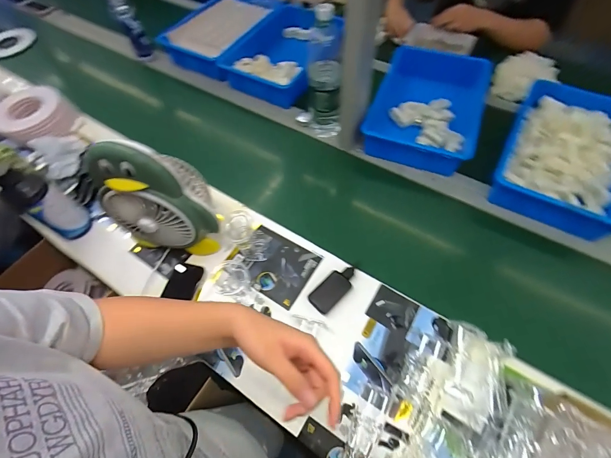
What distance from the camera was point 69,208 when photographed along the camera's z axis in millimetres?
731

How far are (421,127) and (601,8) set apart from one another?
144.1 centimetres

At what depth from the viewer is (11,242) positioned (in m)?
1.252

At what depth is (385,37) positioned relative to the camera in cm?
105.7

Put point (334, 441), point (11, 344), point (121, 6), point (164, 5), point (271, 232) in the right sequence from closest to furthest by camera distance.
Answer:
1. point (11, 344)
2. point (334, 441)
3. point (271, 232)
4. point (121, 6)
5. point (164, 5)

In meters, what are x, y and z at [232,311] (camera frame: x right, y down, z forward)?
(-0.080, 0.091, 0.335)

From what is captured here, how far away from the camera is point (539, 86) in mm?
799

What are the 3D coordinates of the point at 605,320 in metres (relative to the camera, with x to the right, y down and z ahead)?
(1.550, 0.474, 1.568)

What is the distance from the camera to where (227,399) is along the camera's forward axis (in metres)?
0.749

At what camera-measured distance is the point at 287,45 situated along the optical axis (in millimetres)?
1095

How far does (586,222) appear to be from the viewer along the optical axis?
2.134 feet

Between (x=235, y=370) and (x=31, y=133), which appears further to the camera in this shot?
(x=31, y=133)

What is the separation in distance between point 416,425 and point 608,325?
67.34 inches

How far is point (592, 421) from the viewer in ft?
1.615

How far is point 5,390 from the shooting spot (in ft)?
0.692

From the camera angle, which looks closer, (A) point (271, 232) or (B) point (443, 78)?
(A) point (271, 232)

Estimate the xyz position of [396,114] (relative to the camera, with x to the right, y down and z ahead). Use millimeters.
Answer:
(259, -326, 866)

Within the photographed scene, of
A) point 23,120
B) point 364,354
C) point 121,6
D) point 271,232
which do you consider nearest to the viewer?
point 364,354

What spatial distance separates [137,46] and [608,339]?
2536mm

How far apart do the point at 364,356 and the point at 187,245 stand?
1.502ft

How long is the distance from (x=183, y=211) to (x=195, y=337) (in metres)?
0.321

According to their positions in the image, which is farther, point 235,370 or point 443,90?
point 443,90

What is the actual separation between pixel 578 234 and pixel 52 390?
929mm
